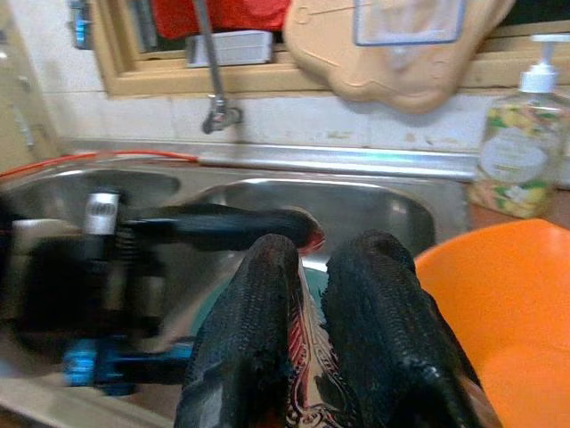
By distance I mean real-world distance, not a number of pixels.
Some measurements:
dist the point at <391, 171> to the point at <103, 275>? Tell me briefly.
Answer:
Somewhere around 45.0 cm.
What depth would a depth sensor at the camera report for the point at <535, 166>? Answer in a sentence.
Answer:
The point at <535, 166> sits about 36.7 cm away.
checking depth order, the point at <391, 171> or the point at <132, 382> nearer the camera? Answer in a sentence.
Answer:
The closer one is the point at <132, 382>.
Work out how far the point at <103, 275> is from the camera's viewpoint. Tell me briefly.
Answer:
14.3 cm or so.
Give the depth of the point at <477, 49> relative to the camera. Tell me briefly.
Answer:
Around 48.3 cm.
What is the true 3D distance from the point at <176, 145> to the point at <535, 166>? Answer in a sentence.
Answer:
They're about 58.4 cm apart.
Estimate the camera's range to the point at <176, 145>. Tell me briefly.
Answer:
Roughly 70.2 cm from the viewpoint.
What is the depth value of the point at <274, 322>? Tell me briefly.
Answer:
Roughly 6.3 cm.
